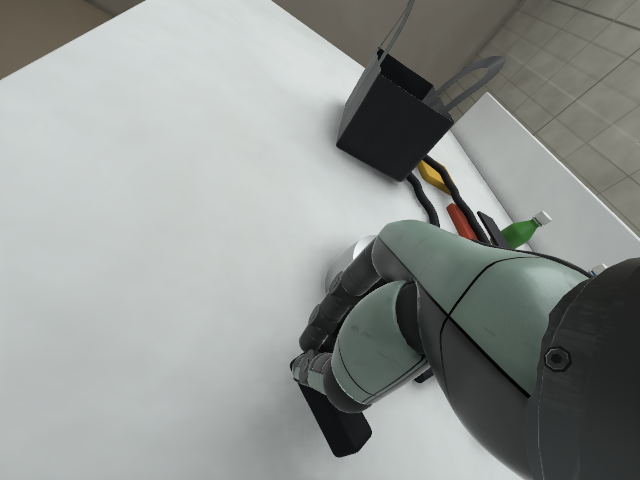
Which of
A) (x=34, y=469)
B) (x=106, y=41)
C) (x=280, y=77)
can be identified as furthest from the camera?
(x=280, y=77)

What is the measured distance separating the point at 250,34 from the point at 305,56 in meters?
0.165

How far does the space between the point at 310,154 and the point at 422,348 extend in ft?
1.268

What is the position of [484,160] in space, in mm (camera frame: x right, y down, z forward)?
(584, -282, 1006)

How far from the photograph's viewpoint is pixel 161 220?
9.13 inches

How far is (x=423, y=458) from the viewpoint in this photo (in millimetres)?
231

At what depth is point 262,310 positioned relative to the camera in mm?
233

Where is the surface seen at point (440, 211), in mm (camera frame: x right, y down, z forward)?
(248, -59, 582)

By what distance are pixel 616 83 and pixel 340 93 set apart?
48.48 inches

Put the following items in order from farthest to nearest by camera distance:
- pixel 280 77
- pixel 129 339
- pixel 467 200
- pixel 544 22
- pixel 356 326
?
pixel 544 22
pixel 467 200
pixel 280 77
pixel 129 339
pixel 356 326

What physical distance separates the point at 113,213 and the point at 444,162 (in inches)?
33.07

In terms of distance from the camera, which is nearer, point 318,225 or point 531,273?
point 531,273

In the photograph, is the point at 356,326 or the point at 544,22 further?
the point at 544,22

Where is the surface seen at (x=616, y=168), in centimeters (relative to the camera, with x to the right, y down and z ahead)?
(108.3, -26.1, 103.5)

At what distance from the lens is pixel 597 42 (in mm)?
1234

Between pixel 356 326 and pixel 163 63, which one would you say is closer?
pixel 356 326

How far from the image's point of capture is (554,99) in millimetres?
1318

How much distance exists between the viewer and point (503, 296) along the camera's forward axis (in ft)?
0.196

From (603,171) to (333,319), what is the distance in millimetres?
1422

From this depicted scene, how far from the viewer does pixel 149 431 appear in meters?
0.153

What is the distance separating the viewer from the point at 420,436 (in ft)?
0.794

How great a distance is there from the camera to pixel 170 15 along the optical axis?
455 millimetres

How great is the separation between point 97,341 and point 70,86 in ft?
0.810
